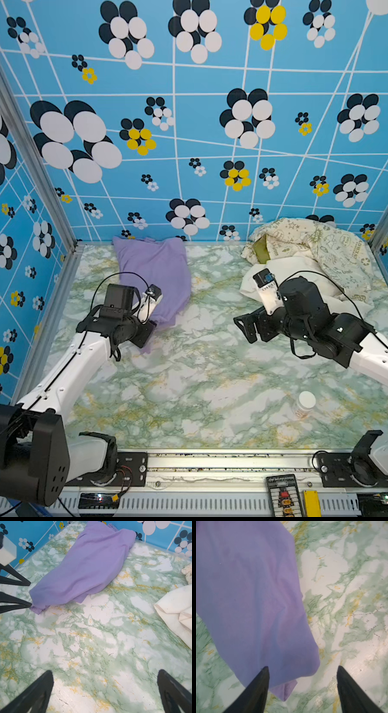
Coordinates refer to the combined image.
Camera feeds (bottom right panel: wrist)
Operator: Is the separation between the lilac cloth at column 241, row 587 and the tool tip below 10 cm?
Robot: nope
